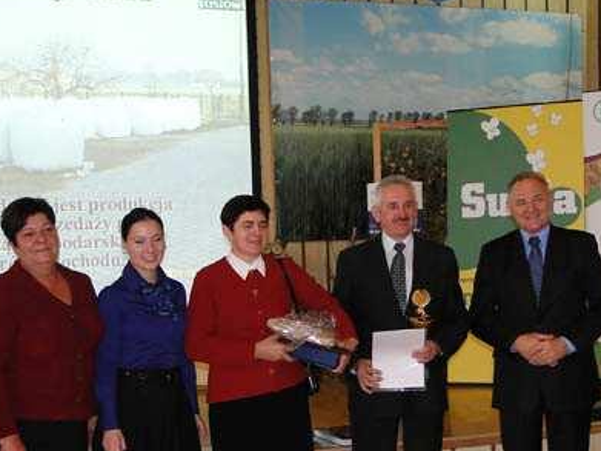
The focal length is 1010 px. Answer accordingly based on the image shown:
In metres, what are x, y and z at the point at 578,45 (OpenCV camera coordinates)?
(2.42, -1.56, 8.86)

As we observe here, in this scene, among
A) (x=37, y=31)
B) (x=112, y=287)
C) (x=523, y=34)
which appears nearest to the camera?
(x=112, y=287)

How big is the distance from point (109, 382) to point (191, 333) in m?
0.31

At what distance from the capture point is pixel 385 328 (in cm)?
372

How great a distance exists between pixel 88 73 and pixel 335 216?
2218mm

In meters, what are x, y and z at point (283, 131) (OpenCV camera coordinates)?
(-0.13, -0.73, 8.03)

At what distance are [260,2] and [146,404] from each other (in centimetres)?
524

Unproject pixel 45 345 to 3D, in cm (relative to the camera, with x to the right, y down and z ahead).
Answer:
(-79, 37, 310)

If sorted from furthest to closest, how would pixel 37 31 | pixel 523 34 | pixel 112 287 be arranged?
pixel 523 34 > pixel 37 31 > pixel 112 287

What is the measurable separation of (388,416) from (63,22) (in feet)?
15.5

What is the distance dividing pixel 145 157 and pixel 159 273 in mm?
4381

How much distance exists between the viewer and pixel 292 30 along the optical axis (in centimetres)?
806

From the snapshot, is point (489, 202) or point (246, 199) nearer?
point (246, 199)

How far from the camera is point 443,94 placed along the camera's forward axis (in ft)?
28.0

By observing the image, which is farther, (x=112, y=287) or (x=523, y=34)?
(x=523, y=34)

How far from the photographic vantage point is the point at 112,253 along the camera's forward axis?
7.36 metres

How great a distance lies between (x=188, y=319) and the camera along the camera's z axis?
11.1 feet

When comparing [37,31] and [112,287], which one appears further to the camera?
[37,31]

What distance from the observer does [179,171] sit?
7721 mm

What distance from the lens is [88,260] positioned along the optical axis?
23.9ft

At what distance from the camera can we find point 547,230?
150 inches

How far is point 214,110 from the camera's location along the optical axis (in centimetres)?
782

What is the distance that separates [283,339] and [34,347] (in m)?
0.79
